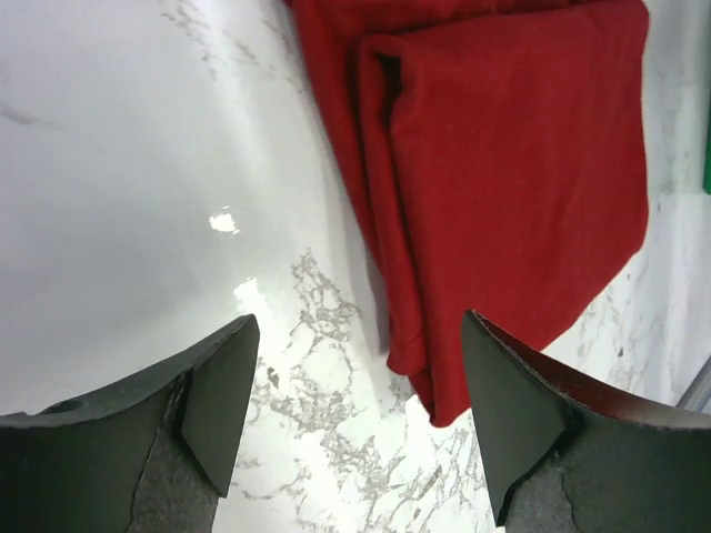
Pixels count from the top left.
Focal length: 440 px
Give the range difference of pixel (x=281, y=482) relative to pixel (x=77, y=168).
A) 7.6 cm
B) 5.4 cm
A

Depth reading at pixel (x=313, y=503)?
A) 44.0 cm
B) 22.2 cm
B

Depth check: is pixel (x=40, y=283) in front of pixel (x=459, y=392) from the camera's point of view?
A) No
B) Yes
B

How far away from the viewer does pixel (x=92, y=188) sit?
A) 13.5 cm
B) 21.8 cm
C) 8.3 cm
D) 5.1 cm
A

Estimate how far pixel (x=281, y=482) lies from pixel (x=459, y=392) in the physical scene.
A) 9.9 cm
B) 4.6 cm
A

